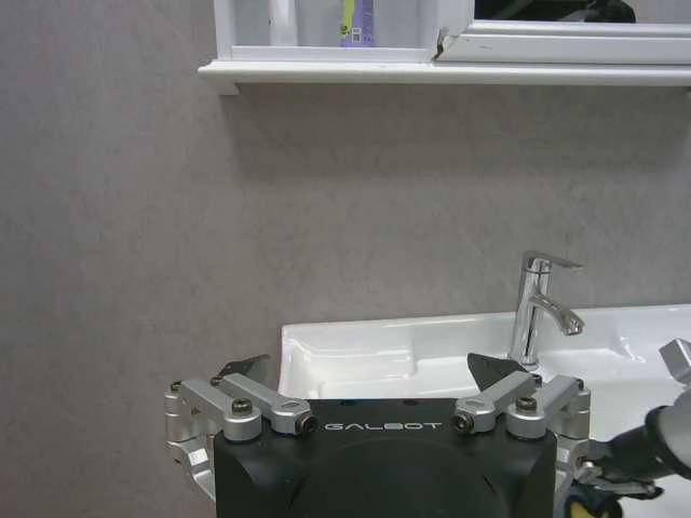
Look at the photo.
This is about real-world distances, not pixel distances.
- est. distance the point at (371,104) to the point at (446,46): 14.6 cm.
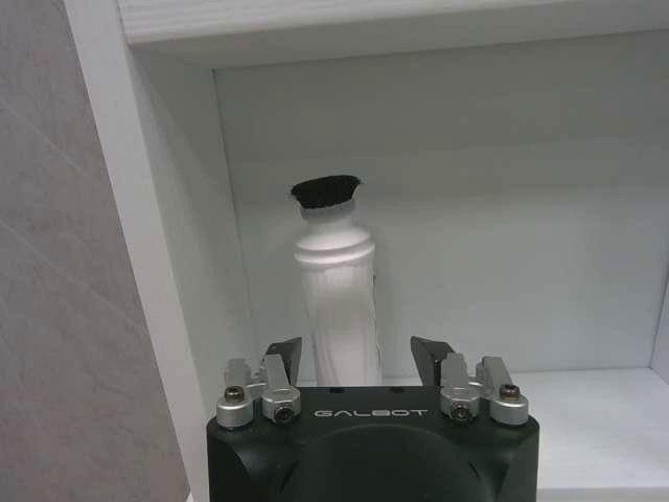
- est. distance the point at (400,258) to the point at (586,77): 14.1 cm.
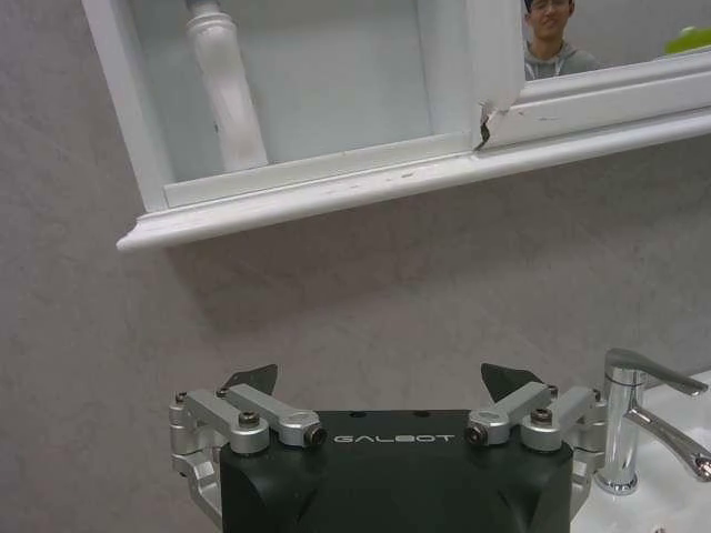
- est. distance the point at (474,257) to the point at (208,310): 32.5 cm.
